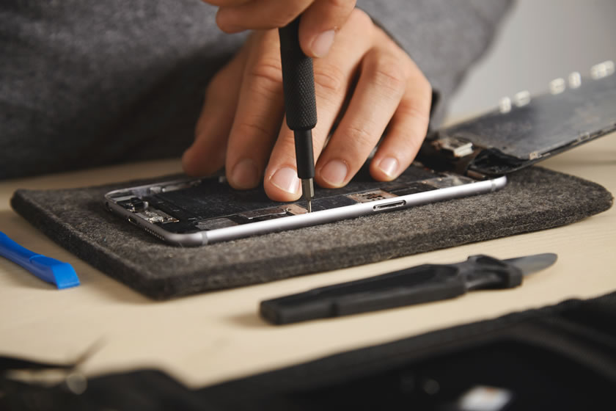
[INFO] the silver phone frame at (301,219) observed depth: 37.8 centimetres
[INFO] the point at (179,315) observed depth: 32.6 centimetres
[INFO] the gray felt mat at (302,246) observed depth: 35.4 centimetres
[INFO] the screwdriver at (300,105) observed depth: 39.1 centimetres
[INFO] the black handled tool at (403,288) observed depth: 32.5 centimetres
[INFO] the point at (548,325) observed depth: 29.5 centimetres
